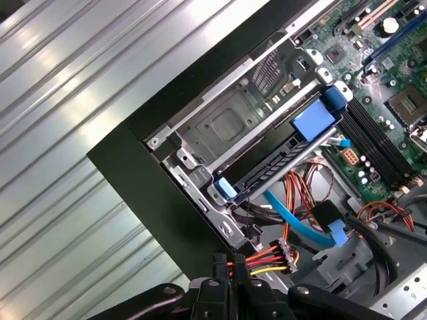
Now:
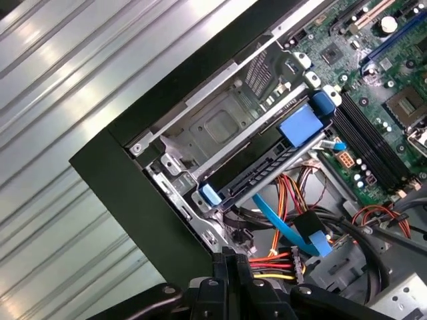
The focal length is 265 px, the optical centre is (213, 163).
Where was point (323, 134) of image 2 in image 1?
[334, 129]
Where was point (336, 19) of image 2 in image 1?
[340, 19]
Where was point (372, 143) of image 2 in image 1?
[375, 140]
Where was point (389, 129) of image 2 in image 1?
[392, 127]
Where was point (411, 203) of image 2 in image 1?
[414, 199]
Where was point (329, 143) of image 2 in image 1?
[336, 139]
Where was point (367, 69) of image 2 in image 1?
[370, 68]
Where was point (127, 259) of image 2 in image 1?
[133, 257]
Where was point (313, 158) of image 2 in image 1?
[318, 155]
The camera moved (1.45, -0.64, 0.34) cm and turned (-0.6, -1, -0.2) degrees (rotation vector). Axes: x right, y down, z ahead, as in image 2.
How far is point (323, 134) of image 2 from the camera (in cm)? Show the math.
In image 1: (334, 129)
Lens distortion: small
With the camera's turn undone = (334, 129) rotated by (0.6, 1, 0.2) degrees = (340, 126)
Parallax in x = 340 − 323 = 17 px
Pixels from centre = 340 − 213 = 127 px
Depth = (focal length × move right − pixels from centre × move ahead) ÷ parallax = (265 × 1.45 − 127 × 0.34) ÷ 17 = (384.25 − 43.18) ÷ 17 = 341.07 ÷ 17 = 20.1 cm
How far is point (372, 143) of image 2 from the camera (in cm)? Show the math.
In image 1: (375, 140)
Lens distortion: small
With the camera's turn undone = (375, 140) rotated by (0.6, 1, 0.2) degrees = (382, 138)
Parallax in x = 382 − 372 = 10 px
Pixels from centre = 382 − 213 = 169 px
Depth = (focal length × move right − pixels from centre × move ahead) ÷ parallax = (265 × 1.45 − 169 × 0.34) ÷ 10 = (384.25 − 57.46) ÷ 10 = 326.79 ÷ 10 = 32.7 cm
